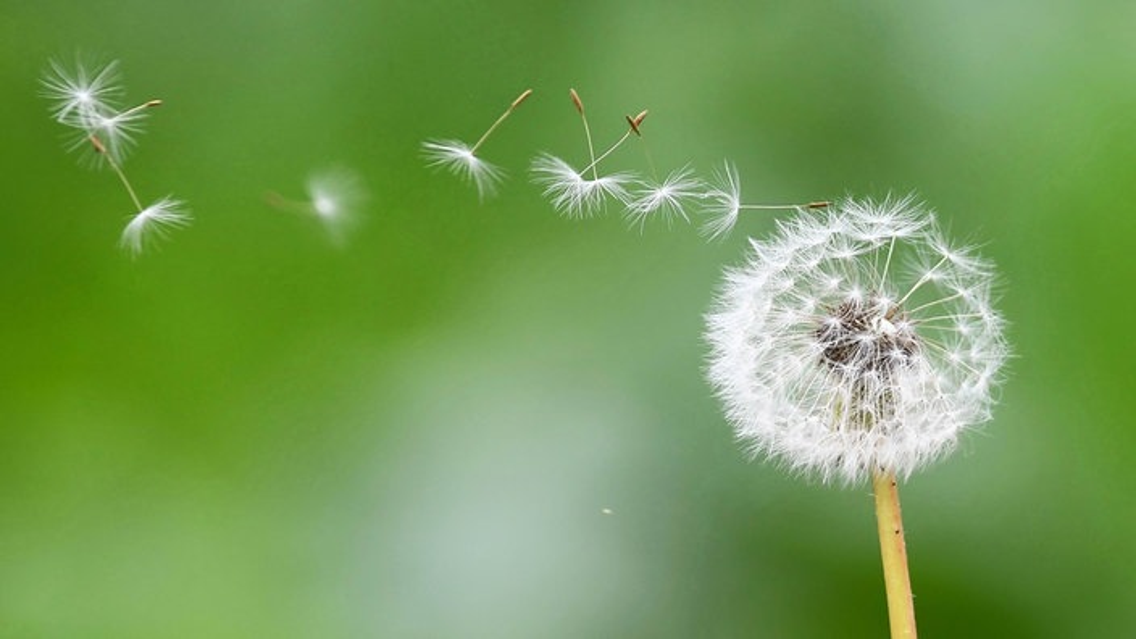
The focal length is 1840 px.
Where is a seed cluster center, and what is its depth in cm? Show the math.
Location: (867, 338)
Edge pixels: (817, 336), (917, 338)
Size in pixels = √((917 - 817)² + (338 - 336)²) = 100 px
Actual size ≈ 1.5 cm
Distance = focal length · actual size / size in pixels = 1840 · 1.5 / 100 = 27.6 cm
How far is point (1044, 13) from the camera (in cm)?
38.3
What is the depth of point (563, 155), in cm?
37.8
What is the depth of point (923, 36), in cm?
38.2
